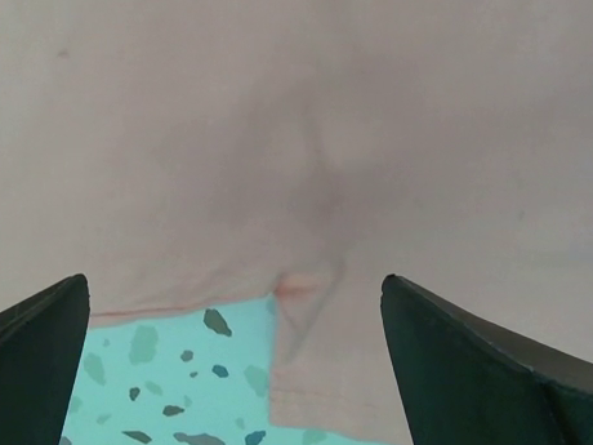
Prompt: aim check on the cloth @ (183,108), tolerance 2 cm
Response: no

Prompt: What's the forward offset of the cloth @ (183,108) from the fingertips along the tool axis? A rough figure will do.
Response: around 12 cm

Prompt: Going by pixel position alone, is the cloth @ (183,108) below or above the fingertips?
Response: above

